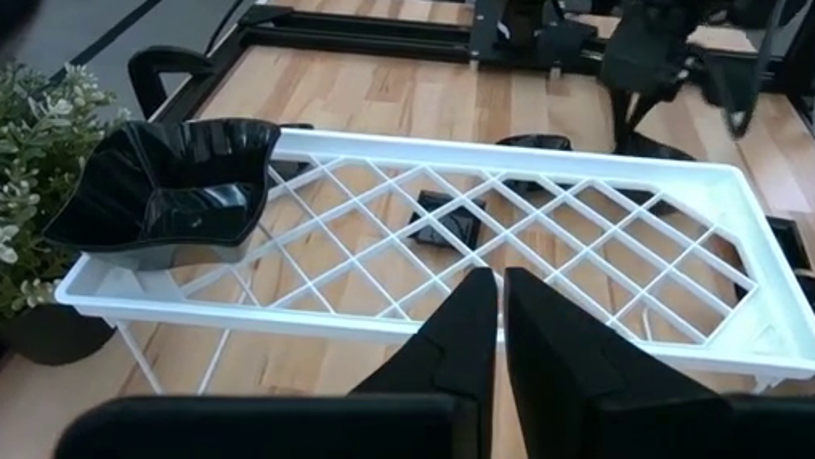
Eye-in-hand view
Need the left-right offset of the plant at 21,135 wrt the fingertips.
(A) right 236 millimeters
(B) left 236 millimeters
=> B
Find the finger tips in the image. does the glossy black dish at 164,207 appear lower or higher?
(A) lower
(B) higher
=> B
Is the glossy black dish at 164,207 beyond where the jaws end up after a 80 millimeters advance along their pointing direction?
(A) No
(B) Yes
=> B
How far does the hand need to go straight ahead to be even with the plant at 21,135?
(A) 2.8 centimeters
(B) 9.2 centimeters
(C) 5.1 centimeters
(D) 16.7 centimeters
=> D
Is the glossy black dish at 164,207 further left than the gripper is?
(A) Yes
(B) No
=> A
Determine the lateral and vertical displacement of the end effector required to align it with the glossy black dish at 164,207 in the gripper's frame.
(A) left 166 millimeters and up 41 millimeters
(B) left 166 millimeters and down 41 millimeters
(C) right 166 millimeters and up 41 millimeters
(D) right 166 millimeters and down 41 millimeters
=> B
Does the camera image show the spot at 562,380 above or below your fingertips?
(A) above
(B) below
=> B
